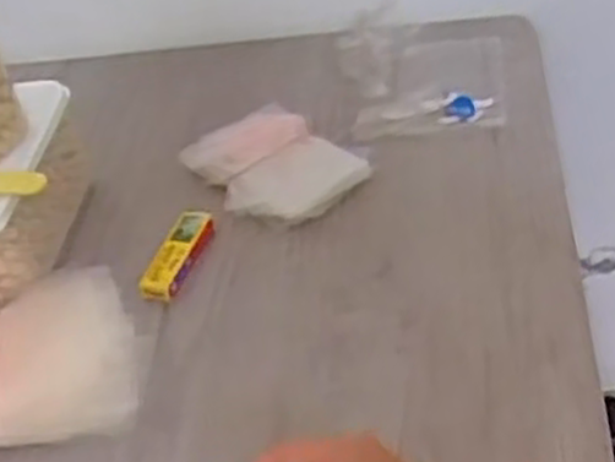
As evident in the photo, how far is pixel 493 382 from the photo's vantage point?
650mm

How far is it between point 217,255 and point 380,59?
0.295m

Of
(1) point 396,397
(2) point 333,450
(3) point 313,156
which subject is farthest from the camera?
(3) point 313,156

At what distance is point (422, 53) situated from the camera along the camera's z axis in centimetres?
97.7

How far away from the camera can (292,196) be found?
82.4 cm

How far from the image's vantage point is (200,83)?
3.242ft

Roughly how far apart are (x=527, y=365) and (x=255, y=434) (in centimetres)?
18.7

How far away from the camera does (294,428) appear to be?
0.651m

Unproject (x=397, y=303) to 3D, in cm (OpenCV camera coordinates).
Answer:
(6.8, 5.4, 72.9)

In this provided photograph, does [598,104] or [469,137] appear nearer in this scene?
[469,137]

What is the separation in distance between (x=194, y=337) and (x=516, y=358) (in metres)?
0.232

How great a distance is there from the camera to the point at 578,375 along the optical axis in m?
0.629

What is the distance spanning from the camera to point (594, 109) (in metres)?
1.158

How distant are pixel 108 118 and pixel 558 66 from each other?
51.5cm

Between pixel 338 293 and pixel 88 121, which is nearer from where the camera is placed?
pixel 338 293

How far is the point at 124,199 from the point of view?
0.835 metres

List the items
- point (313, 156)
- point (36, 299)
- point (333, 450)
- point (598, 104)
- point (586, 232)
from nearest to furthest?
point (333, 450) → point (36, 299) → point (313, 156) → point (598, 104) → point (586, 232)

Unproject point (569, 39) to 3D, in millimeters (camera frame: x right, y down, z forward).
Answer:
(297, -217, 1072)

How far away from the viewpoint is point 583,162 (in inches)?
47.81

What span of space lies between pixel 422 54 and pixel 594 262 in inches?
19.53

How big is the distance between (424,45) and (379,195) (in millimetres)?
247

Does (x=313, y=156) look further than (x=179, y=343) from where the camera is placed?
Yes

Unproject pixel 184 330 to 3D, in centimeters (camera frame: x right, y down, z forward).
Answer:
(-8.8, 7.2, 72.4)
